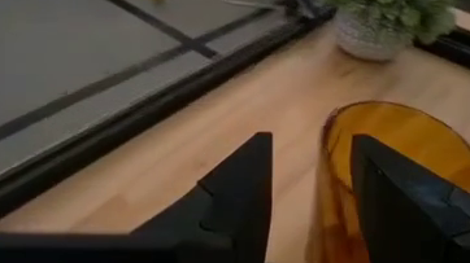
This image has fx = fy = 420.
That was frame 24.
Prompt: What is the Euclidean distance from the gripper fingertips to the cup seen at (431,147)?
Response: Approx. 15.4 cm

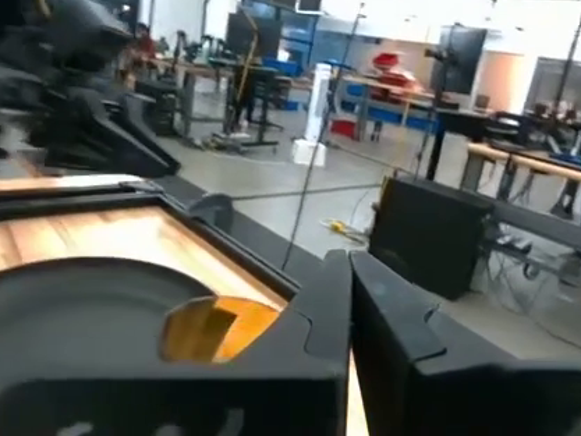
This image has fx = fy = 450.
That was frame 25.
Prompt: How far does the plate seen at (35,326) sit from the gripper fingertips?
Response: Approx. 42.2 cm

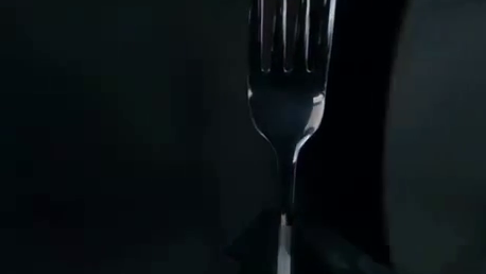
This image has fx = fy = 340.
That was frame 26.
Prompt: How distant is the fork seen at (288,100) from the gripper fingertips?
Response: Approx. 4.1 cm

